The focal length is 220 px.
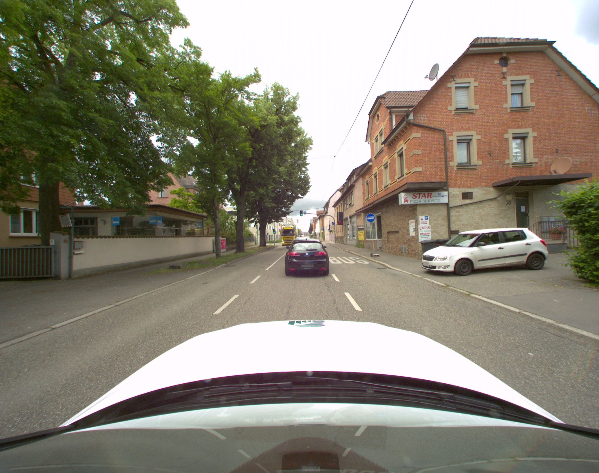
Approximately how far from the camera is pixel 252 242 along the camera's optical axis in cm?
4192

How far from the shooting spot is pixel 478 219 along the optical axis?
12039 mm

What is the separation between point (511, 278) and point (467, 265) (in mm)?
1212

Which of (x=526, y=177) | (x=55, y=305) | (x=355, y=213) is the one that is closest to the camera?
(x=55, y=305)

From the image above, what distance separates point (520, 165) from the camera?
1211 cm

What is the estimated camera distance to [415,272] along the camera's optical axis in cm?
879

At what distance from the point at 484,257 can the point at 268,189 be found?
57.6 ft

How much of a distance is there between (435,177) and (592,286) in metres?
8.04

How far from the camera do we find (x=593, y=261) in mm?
5288

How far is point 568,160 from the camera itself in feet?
37.3

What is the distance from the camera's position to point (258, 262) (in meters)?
14.6

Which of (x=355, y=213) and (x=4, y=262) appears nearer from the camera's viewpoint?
(x=4, y=262)

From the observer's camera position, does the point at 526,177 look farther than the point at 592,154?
No

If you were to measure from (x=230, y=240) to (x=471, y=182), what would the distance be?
86.3 ft

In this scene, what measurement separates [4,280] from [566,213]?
63.0 ft

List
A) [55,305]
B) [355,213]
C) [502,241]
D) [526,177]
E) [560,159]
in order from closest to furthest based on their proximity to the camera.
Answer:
1. [55,305]
2. [502,241]
3. [526,177]
4. [560,159]
5. [355,213]

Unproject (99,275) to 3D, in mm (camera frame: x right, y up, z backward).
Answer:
(-9103, -1787, -10013)

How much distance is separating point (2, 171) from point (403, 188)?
66.9 ft

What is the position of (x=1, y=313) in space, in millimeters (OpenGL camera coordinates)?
(-6867, -1749, -5087)

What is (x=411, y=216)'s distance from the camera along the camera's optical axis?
12667mm

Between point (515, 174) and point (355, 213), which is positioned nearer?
point (515, 174)

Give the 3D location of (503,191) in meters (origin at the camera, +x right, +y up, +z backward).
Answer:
(10.73, 2.33, -12.04)

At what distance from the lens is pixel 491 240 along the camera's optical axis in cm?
803
